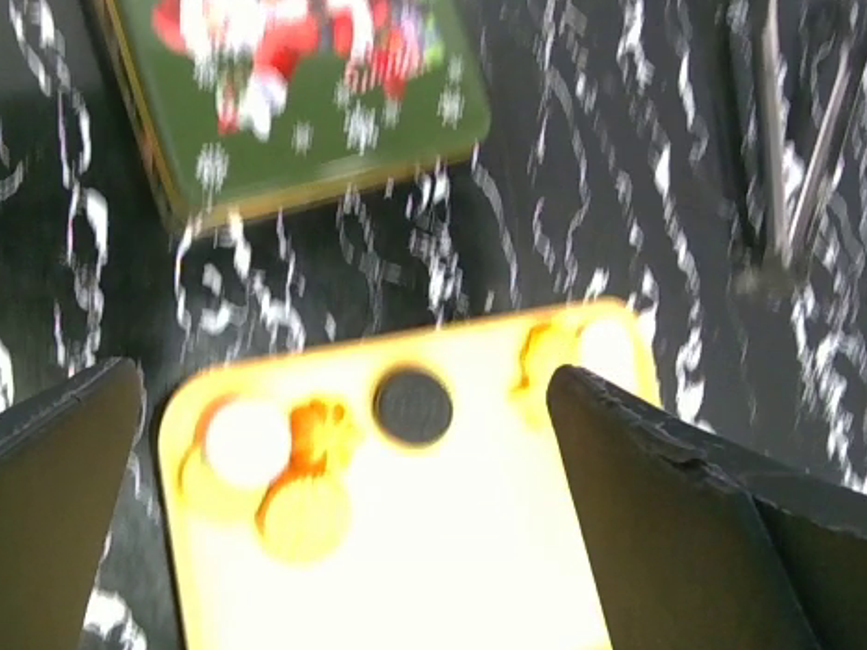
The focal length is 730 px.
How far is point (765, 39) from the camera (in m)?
0.544
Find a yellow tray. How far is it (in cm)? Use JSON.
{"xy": [374, 576], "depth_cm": 39.2}
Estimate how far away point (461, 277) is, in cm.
43.2
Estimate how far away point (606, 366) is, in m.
0.452
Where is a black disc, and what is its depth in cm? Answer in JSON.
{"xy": [414, 409], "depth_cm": 39.7}
